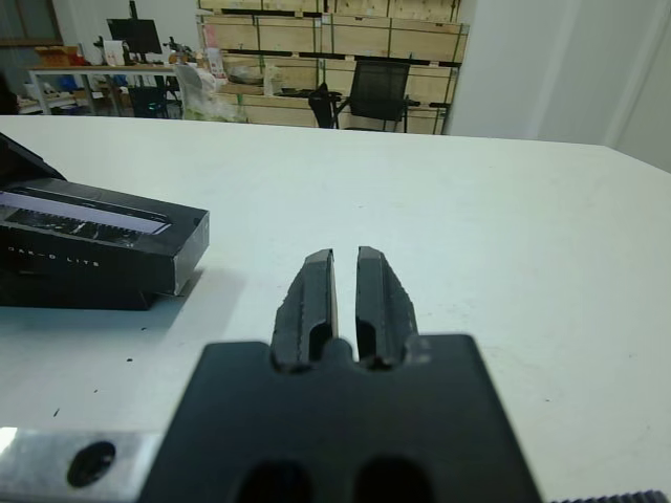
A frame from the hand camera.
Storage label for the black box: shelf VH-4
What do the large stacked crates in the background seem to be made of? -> They seem to be made of wood.
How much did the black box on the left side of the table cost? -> The photo doesn't show what the box cost, so I can't tell.
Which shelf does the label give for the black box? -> Shelf VH-4
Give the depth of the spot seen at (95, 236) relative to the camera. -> Depth: 0.15 m.
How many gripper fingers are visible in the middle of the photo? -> There are two gripper fingers.
